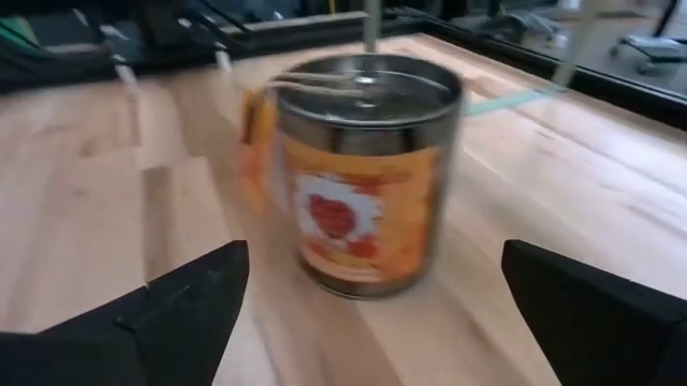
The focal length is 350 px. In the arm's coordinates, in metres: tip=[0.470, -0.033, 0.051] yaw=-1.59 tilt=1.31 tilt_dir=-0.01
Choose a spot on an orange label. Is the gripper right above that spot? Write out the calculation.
Orange label: pixel (361, 196)
Spot straight below the gripper: (383, 351)
Error right in the image ~ -0.006 m
Error up in the image ~ 0.025 m
Image right, in the arm's axes = (cos(yaw), sin(yaw)) = (cos(-1.59), sin(-1.59)) = (-0.019, -1.000)
Image up, in the arm's axes = (-sin(yaw), cos(yaw)) = (1.000, -0.019)
Move = error right * image right + error up * image up = -0.006 * (-0.019, -1.000) + 0.025 * (1.000, -0.019) = (0.025, 0.006) m
Target = tip + move = (0.470, -0.033) + (0.025, 0.006) = (0.495, -0.027) m
Distance to move = sqrt(0.025**2 + 0.006**2) = 0.026 m
Lined up (within 0.02 m)? 0.026 >= 0.02, so no
